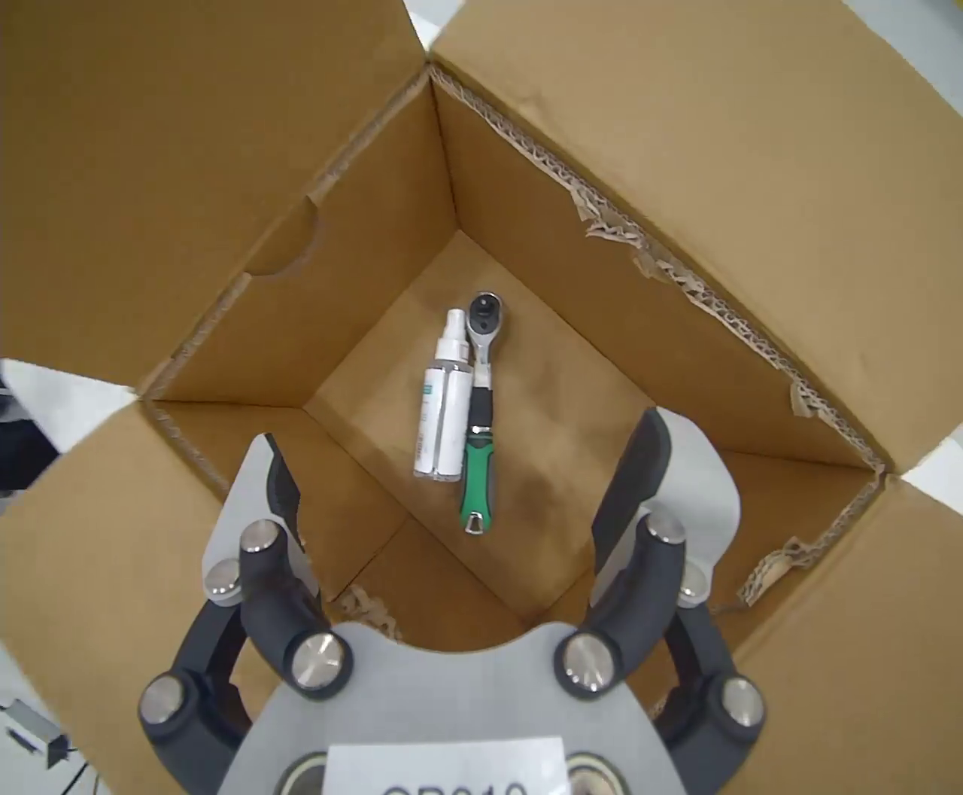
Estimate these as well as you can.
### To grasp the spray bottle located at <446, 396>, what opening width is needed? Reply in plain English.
The spray bottle located at <446, 396> is roughly 38mm across.

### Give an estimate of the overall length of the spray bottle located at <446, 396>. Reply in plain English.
Tip to tip, the spray bottle located at <446, 396> measures about 138mm.

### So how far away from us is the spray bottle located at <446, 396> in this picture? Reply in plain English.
As far as I can tell, the spray bottle located at <446, 396> is 286mm from the camera.

